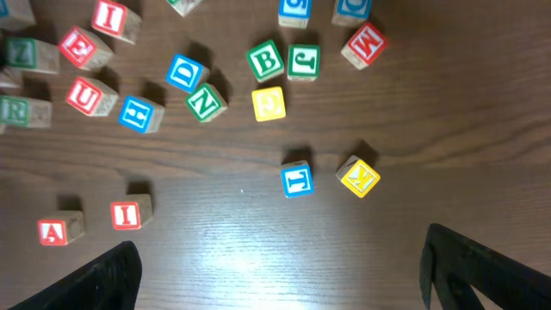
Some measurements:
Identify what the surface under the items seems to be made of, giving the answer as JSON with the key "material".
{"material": "wood or a wood-look material"}
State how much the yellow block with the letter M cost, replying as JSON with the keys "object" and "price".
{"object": "yellow block with the letter M", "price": "can't tell from the photo"}
Straight-line distance, the cube seen at column 52, row 232 to the spot at pixel column 26, row 134?
About 11.8 cm apart.
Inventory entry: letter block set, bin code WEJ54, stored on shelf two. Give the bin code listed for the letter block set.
WEJ54
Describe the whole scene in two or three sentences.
Small letter blocks with red, blue, green and yellow faces are scattered over a dark brown surface with a wood grain. Most of them are in the upper part of the view, with a few spread out lower down. Two black gripper fingers reach in from the bottom corners.
What is the direct line distance between the spot at pixel column 461, row 72 and the spot at pixel column 368, row 118?
Just about 11.0 cm.
Are the camera and the cube seen at column 52, row 232 less than 59 cm apart?
yes
